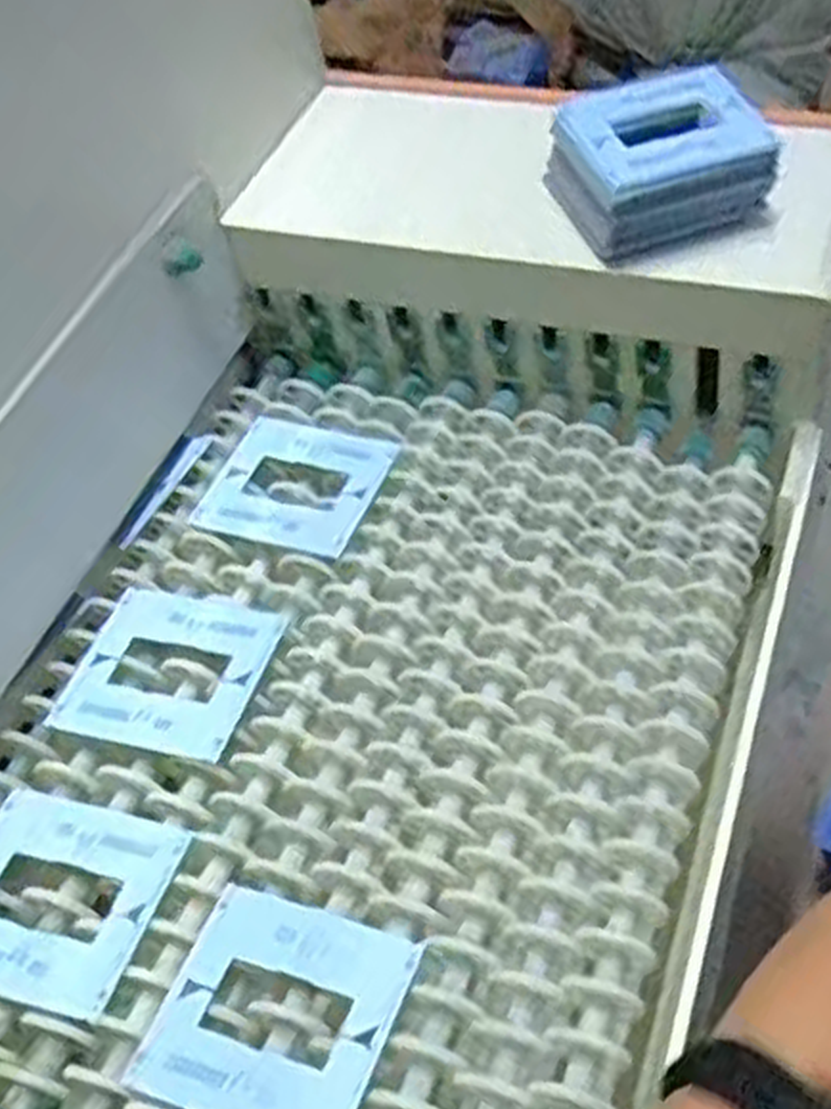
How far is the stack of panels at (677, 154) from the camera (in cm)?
71.7
